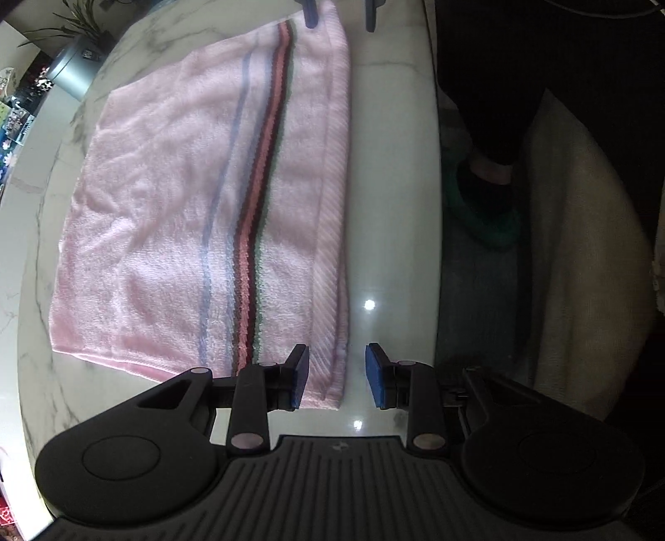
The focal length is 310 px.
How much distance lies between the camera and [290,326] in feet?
0.647

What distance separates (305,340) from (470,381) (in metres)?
0.125

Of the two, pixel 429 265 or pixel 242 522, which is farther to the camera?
pixel 429 265

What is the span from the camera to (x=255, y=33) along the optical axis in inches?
10.33

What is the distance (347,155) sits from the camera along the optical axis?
20.8cm

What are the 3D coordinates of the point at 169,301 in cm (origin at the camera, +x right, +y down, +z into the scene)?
(-13.4, 1.8, 21.9)

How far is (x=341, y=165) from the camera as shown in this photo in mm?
207

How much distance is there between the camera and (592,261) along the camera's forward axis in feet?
0.844

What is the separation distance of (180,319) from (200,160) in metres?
0.134

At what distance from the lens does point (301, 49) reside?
9.36 inches

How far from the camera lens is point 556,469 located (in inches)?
1.67

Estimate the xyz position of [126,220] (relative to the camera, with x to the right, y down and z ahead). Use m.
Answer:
(-0.204, -0.057, 0.245)

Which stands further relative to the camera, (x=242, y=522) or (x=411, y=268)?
(x=411, y=268)

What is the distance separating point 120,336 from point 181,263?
0.319 ft

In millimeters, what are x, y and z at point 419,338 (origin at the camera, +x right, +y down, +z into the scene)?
(48, 36, 180)

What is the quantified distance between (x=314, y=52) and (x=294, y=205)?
0.534 ft

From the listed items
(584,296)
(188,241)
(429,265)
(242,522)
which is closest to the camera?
(242,522)

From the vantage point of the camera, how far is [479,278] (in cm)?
58.7

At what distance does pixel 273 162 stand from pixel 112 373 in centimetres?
24.2

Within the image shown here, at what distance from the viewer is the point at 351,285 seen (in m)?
0.194

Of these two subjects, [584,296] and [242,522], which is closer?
[242,522]

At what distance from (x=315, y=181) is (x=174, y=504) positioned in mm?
201

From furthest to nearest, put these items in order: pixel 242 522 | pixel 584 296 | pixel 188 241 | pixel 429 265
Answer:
1. pixel 584 296
2. pixel 188 241
3. pixel 429 265
4. pixel 242 522
